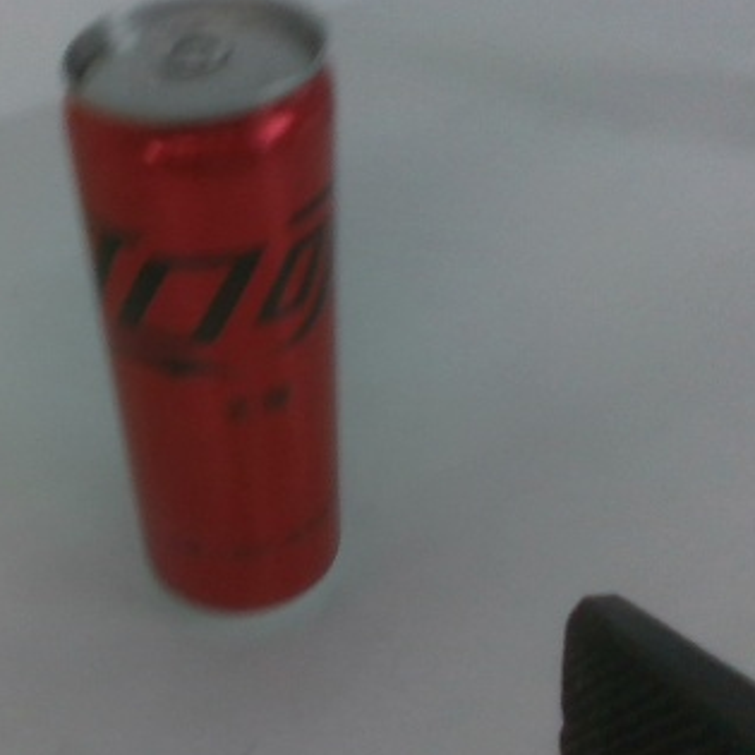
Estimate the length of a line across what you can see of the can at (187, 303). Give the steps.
True size: about 5.2 cm
Endpoints: (101, 308), (333, 296)
Size in pixels = sqrt((333 - 101)^2 + (308 - 296)^2) = 232 px
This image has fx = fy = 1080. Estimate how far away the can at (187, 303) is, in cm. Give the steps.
Distance = focal length * true size / size in pixels = 1080 * 5.2 / 232 = 24.2 cm
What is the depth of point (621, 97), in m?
0.504
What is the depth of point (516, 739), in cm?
25.6
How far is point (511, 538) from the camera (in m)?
0.304
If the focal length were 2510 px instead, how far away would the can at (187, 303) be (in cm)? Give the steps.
Distance = focal length * true size / size in pixels = 2510 * 5.2 / 232 = 56.3 cm
